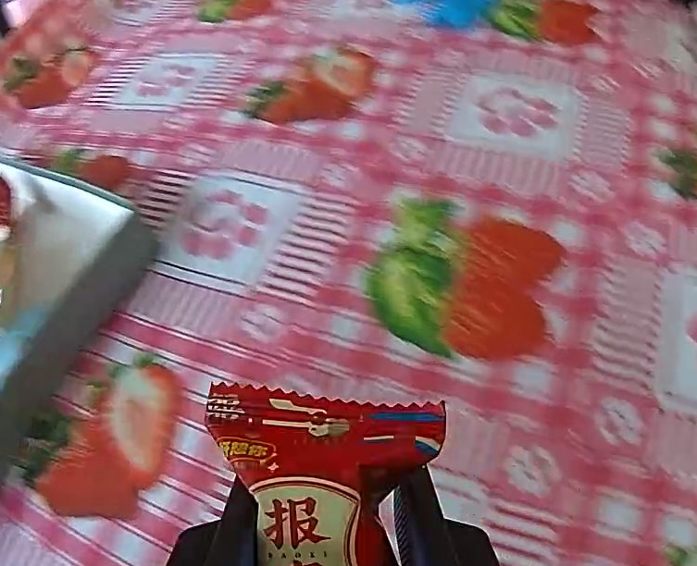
**Question:** Find the real distance, not the image one, between the red snack packet seen at (x=322, y=535) and the tray seen at (x=103, y=247). (Unit: centimeters)
**Answer:** 20.0

**Question:** How far does the surface at (x=533, y=561) sit from the surface at (x=102, y=5), in centimeters?
**Answer:** 55.2

**Question:** Give me the depth of the red snack packet seen at (x=322, y=535). (Unit: centimeters)
**Answer:** 9.3

**Question:** Can you tell how far the surface at (x=514, y=338) is from the camera, in centimeters?
**Answer:** 22.5

**Question:** Report the point-to-point distance between the surface at (x=473, y=506) and the surface at (x=514, y=338). (Unit: centimeters)
**Answer:** 7.1

**Question:** how far is the surface at (x=167, y=530) from the surface at (x=579, y=470) in real life
(Unit: centimeters)
**Answer:** 16.0

**Question:** Now determine: the tray seen at (x=103, y=247) or the surface at (x=619, y=508), which is farther from the camera?
**Answer:** tray seen at (x=103, y=247)

